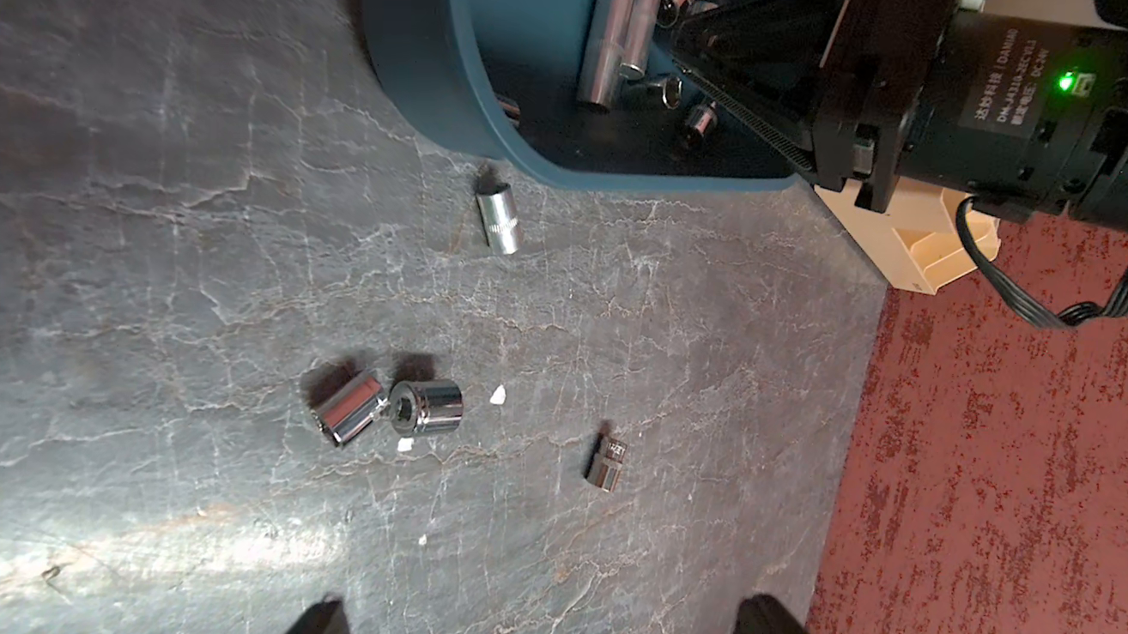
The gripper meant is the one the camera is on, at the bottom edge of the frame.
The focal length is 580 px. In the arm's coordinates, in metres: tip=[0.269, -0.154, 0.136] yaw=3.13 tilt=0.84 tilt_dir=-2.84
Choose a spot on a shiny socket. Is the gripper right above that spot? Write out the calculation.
Shiny socket: pixel (497, 222)
Spot straight below the gripper: (246, 404)
Gap right in the image: about 0.095 m
Gap up in the image: about 0.045 m
Image right, in the arm's axes = (cos(yaw), sin(yaw)) = (cos(3.13), sin(3.13)) = (-1.000, 0.012)
Image up, in the arm's axes = (-sin(yaw), cos(yaw)) = (-0.012, -1.000)
Move = gap right * image right + gap up * image up = 0.095 * (-1.000, 0.012) + 0.045 * (-0.012, -1.000) = (-0.096, -0.044) m
New position = tip + move = (0.269, -0.154) + (-0.096, -0.044) = (0.173, -0.198) m
Length of the move = sqrt((-0.096)^2 + (-0.044)^2) = 0.106 m
Lined up (within 0.02 m)? 0.106 >= 0.02, so no
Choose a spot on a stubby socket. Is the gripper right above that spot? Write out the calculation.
Stubby socket: pixel (348, 404)
Spot straight below the gripper: (246, 404)
Gap right in the image: about 0.027 m
Gap up in the image: about -0.005 m
Image right, in the arm's axes = (cos(yaw), sin(yaw)) = (cos(3.13), sin(3.13)) = (-1.000, 0.012)
Image up, in the arm's axes = (-sin(yaw), cos(yaw)) = (-0.012, -1.000)
Move = gap right * image right + gap up * image up = 0.027 * (-1.000, 0.012) + (-0.005) * (-0.012, -1.000) = (-0.027, 0.005) m
New position = tip + move = (0.269, -0.154) + (-0.027, 0.005) = (0.242, -0.149) m
Length of the move = sqrt((-0.027)^2 + 0.005^2) = 0.027 m
Lined up (within 0.02 m)? 0.027 >= 0.02, so no
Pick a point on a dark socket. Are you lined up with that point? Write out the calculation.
Dark socket: pixel (606, 462)
Spot straight below the gripper: (246, 404)
Gap right in the image: about 0.169 m
Gap up in the image: about -0.081 m
Image right, in the arm's axes = (cos(yaw), sin(yaw)) = (cos(3.13), sin(3.13)) = (-1.000, 0.012)
Image up, in the arm's axes = (-sin(yaw), cos(yaw)) = (-0.012, -1.000)
Move = gap right * image right + gap up * image up = 0.169 * (-1.000, 0.012) + (-0.081) * (-0.012, -1.000) = (-0.168, 0.083) m
New position = tip + move = (0.269, -0.154) + (-0.168, 0.083) = (0.101, -0.071) m
Length of the move = sqrt((-0.168)^2 + 0.083^2) = 0.187 m
Lined up (within 0.02 m)? 0.187 >= 0.02, so no
